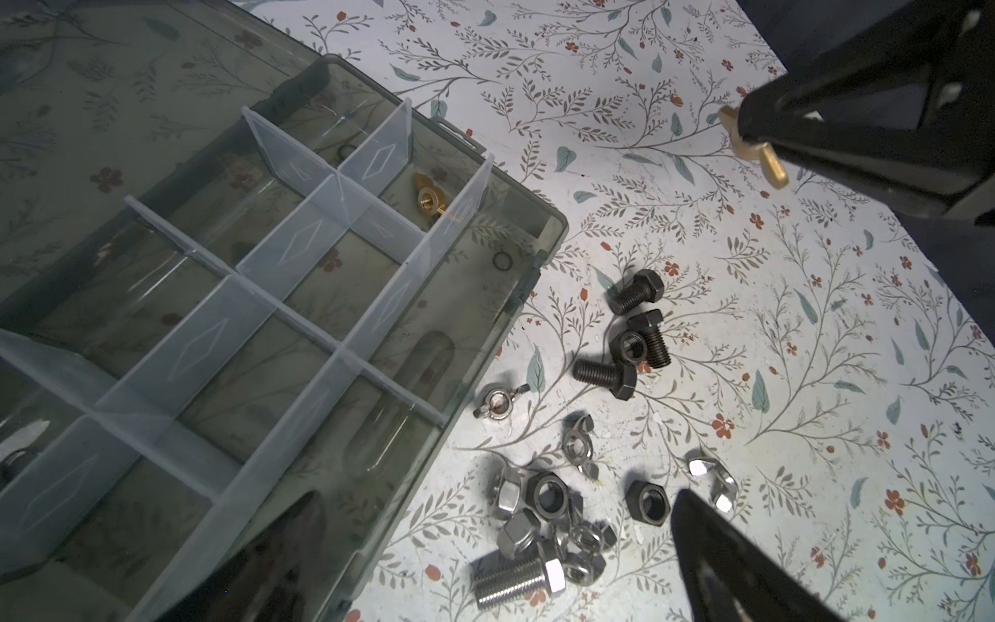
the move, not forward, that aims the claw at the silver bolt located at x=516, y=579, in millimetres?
right: 11, then down: 121
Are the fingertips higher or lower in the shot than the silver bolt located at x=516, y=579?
higher
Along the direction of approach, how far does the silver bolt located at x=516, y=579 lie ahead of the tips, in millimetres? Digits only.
46
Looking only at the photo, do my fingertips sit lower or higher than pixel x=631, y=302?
lower
